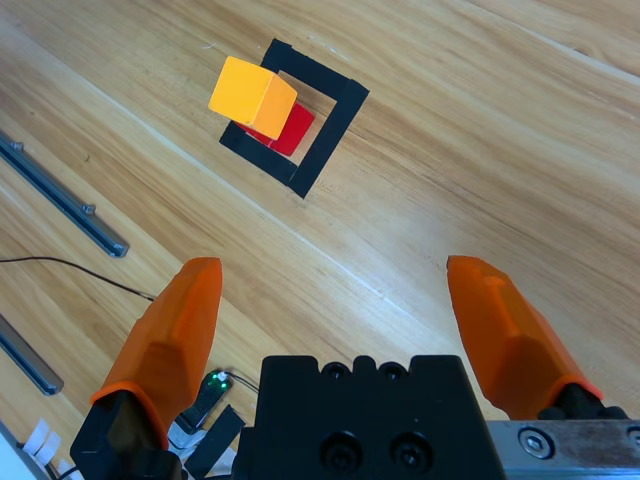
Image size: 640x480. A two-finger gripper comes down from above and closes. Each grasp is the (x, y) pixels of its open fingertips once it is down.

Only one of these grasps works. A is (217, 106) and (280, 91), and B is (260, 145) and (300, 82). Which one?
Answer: B

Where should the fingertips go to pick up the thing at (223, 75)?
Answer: [[248, 149], [292, 65]]

